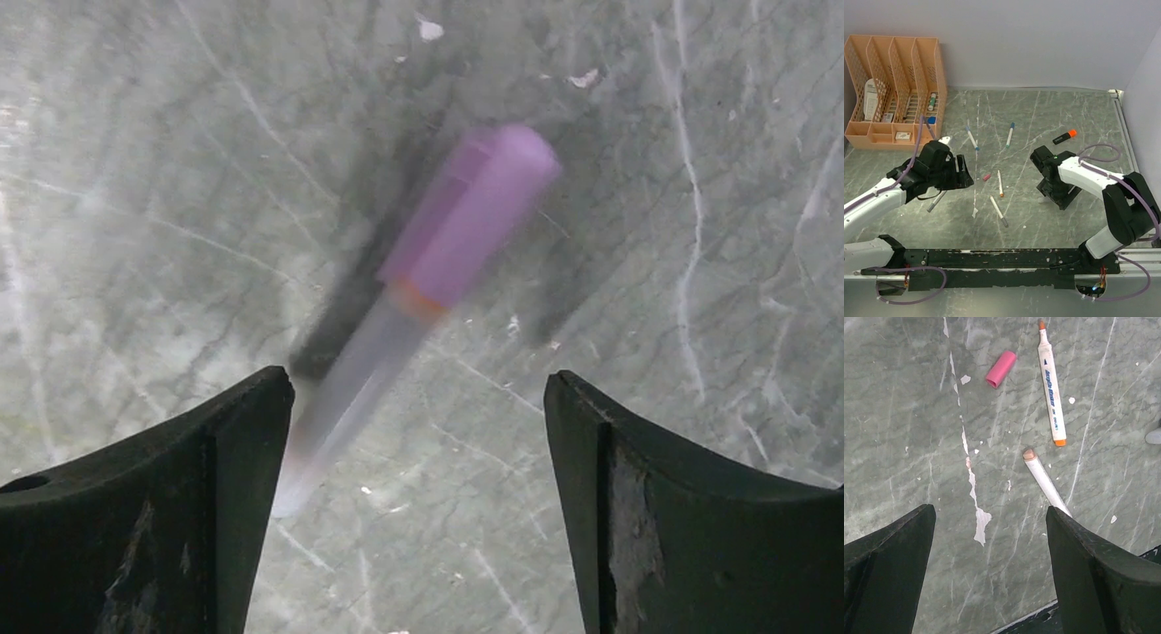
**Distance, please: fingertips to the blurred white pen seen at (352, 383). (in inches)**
0.9

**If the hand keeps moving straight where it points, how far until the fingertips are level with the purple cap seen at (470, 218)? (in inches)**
0.9

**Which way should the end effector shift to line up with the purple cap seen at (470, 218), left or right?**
right

